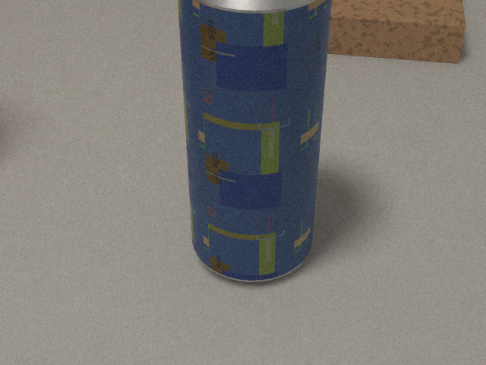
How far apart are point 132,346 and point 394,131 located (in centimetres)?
18.5

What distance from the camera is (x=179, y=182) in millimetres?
384

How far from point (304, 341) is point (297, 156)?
75 mm

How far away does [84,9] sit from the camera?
0.513m

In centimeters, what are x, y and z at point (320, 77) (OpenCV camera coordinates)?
(2.7, -3.7, 28.0)

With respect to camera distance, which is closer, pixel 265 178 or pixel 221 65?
pixel 221 65

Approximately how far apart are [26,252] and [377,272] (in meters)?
0.153

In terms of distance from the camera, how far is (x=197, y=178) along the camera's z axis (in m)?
0.308

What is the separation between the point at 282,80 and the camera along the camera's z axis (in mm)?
266

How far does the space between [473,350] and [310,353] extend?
0.209ft

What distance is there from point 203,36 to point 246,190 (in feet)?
0.210

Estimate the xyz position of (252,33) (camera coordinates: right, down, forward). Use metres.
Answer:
(0.003, -0.048, 0.253)

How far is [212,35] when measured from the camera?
258mm

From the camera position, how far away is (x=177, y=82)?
0.449 metres

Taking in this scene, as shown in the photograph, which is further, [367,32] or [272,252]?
[367,32]

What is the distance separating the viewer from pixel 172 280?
336 millimetres

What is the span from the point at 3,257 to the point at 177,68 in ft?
0.542

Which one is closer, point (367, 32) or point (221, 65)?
point (221, 65)

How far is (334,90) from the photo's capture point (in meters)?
0.444

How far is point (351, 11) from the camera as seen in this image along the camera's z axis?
0.458m

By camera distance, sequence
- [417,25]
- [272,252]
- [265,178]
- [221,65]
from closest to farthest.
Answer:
[221,65]
[265,178]
[272,252]
[417,25]

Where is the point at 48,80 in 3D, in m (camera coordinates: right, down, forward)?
(-0.111, -0.058, 0.451)

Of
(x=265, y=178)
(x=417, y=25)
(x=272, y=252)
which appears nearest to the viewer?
(x=265, y=178)
